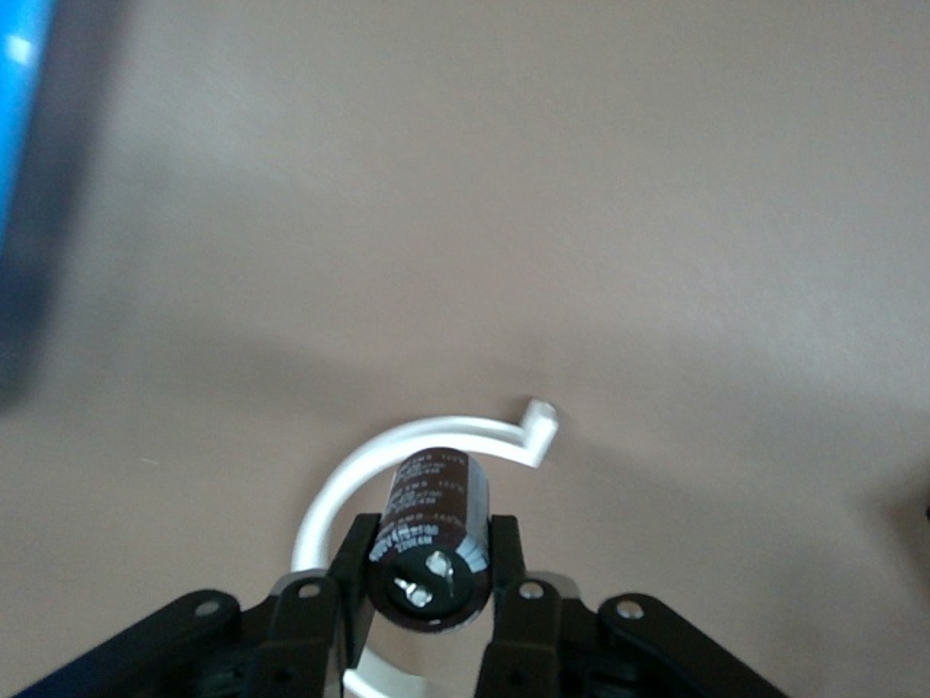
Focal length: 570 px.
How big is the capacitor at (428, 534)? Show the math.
True span ≈ 5.0 cm
Endpoints: (428, 450), (428, 631)
Span in the image = 631 − 450 = 181 px
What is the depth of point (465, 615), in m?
0.130
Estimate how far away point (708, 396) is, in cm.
28.0
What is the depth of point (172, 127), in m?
0.257
